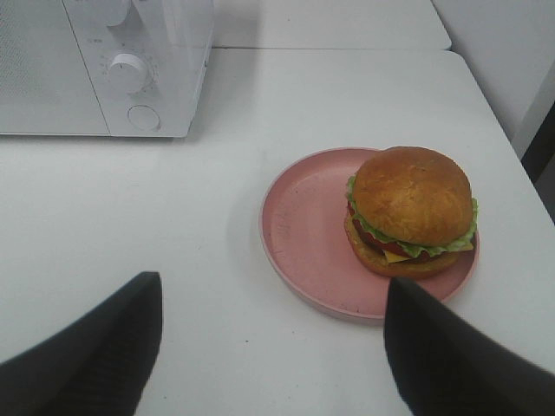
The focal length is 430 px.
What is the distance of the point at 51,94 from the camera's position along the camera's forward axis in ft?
1.59

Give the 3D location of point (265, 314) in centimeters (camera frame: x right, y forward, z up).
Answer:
(-1.1, 38.0, -10.6)

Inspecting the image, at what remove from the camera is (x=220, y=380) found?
34.3cm

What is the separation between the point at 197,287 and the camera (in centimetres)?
39.9

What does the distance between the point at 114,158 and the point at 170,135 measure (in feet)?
0.24

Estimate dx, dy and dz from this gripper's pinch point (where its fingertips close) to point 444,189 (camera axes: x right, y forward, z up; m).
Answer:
(0.131, 0.224, 0.034)

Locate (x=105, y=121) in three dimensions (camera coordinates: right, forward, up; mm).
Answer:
(-201, 509, 83)

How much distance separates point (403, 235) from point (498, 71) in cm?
38.8

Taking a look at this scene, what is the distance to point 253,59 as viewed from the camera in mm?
672

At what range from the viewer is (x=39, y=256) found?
42.5 cm

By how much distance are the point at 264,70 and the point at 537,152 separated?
39.7cm

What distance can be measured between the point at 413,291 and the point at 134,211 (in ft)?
1.31

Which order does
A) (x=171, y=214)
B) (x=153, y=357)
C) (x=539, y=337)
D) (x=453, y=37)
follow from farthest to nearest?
(x=453, y=37)
(x=171, y=214)
(x=539, y=337)
(x=153, y=357)

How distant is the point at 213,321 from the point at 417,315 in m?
0.30

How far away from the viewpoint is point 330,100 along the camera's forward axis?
0.60 m

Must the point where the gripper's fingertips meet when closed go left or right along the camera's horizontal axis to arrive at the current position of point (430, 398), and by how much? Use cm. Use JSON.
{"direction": "right", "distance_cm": 3.3}

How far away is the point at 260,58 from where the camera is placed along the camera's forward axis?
2.211 ft

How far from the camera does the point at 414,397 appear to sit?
10.2 cm

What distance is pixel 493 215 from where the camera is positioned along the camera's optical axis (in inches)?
18.03

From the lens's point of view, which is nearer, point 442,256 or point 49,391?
point 49,391

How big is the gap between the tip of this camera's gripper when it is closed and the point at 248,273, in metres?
0.29

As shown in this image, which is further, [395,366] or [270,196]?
[270,196]

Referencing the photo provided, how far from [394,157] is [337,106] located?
23.7 centimetres

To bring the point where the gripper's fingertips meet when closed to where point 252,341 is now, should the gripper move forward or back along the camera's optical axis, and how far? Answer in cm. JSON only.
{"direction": "forward", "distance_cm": 24.3}

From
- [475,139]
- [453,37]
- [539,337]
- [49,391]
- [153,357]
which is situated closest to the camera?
[49,391]

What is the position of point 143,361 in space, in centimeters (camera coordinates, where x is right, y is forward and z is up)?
(-3.2, 10.3, -4.0)
